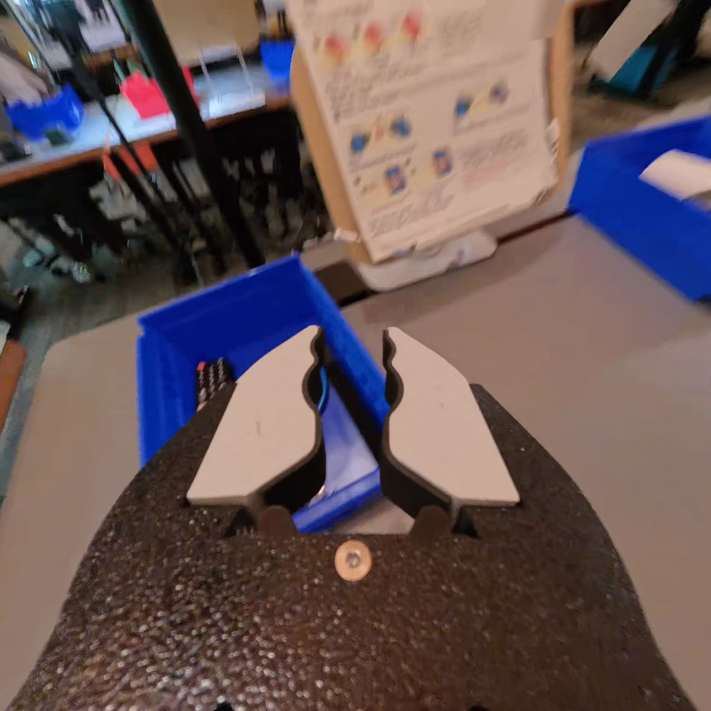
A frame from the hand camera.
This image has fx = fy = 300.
- Given point (250, 119) and point (587, 269), return the one closer to the camera.
A. point (250, 119) B. point (587, 269)
- B.
- Distance of the grey table located at (538, 384) from camera < 150 mm?
A. No B. Yes
- A.
- Could you check which is nearer to the camera, point (12, 25) or the blue bin located at (246, 307)?
A. the blue bin located at (246, 307) B. point (12, 25)
- A.
- Say the depth of the remote located at (211, 375).
A. 167 mm B. 573 mm C. 380 mm D. 252 mm
- C.
- From the camera, how far is point (337, 311)?
A. 228 mm B. 321 mm C. 116 mm D. 162 mm
- B.
- depth from camera for point (46, 169)
A. 1094 mm B. 1893 mm
- A.
